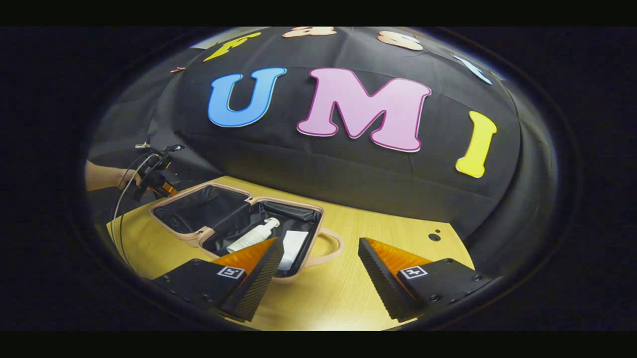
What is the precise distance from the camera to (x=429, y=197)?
449mm

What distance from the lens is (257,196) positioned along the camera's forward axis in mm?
553

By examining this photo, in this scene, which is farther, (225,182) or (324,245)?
(225,182)

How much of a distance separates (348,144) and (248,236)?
388 millimetres

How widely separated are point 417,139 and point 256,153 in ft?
1.832

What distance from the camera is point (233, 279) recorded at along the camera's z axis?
2.30 inches

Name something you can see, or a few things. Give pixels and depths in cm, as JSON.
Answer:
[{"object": "flat white pack", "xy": [293, 245], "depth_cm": 32.0}, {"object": "wooden table", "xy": [349, 294], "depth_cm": 23.1}, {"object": "white pump bottle", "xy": [254, 235], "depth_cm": 30.2}, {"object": "pink suitcase", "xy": [285, 205], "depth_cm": 45.3}]

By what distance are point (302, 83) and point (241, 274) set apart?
19.80 inches

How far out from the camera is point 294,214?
0.433 meters

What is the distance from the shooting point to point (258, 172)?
0.573 metres

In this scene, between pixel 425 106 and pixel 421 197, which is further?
pixel 421 197

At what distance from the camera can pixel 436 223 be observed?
0.505 metres

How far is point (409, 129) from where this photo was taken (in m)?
0.344

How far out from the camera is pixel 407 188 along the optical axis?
0.457 m

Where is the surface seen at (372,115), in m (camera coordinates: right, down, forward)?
(0.152, -0.244, 0.353)

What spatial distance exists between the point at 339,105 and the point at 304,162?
24.4 centimetres

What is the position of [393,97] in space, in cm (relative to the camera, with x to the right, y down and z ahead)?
(21.7, -30.8, 30.1)

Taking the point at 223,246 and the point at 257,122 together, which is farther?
the point at 257,122
